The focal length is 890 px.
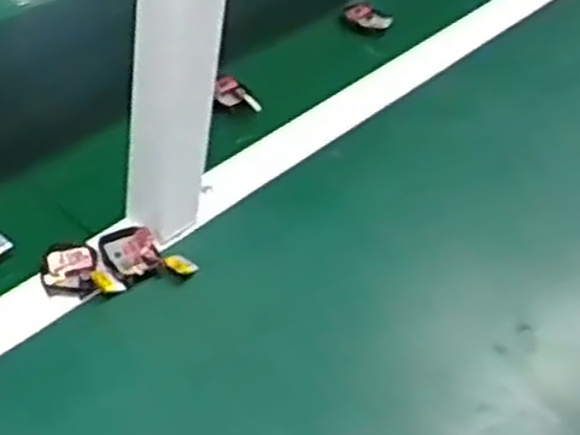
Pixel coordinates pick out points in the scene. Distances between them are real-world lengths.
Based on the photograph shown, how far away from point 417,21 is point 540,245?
0.30m

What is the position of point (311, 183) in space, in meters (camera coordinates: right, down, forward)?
(0.015, -0.027, 0.710)

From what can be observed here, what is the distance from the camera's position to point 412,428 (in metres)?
0.58

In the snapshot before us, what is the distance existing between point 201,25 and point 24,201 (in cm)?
22.8

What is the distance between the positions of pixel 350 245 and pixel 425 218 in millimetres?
64

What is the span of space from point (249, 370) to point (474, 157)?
290mm

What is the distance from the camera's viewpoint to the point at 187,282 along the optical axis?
61.8cm

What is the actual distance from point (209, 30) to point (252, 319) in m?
0.19

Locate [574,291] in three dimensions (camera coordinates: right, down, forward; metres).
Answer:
(0.191, 0.049, 0.671)

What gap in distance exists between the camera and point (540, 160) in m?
0.74

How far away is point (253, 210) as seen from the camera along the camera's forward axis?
0.68 metres

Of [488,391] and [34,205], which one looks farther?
[34,205]

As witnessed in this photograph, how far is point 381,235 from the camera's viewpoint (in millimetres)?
675

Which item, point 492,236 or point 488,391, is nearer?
point 488,391

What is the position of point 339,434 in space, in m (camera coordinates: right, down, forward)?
(0.027, 0.129, 0.561)

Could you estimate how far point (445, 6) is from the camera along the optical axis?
958mm

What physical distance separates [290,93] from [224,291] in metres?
0.37

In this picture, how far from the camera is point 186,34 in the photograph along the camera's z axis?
0.55 metres

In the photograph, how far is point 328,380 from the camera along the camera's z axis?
0.58m

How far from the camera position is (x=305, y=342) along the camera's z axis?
1.936 feet
